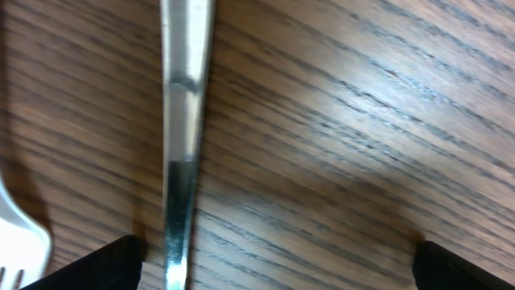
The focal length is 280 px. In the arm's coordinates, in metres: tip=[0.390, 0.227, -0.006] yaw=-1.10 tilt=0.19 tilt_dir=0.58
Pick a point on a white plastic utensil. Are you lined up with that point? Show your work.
White plastic utensil: at (25, 240)
Spot straight below the gripper: (276, 248)
Offset right in the image ≈ -0.085 m
Offset up in the image ≈ 0.002 m
Image right, in the arm's axes = (cos(yaw), sin(yaw)) = (cos(-1.10), sin(-1.10)) = (0.454, -0.891)
Image up, in the arm's axes = (-sin(yaw), cos(yaw)) = (0.891, 0.454)
Move = offset right · image right + offset up · image up = -0.085 · (0.454, -0.891) + 0.002 · (0.891, 0.454) = (-0.037, 0.077) m
Goal = tip + move = (0.390, 0.227) + (-0.037, 0.077) = (0.353, 0.304) m
Length of the move = √((-0.037)² + 0.077²) = 0.085 m
Lined up (within 0.02 m)? 0.085 ≥ 0.02, so no
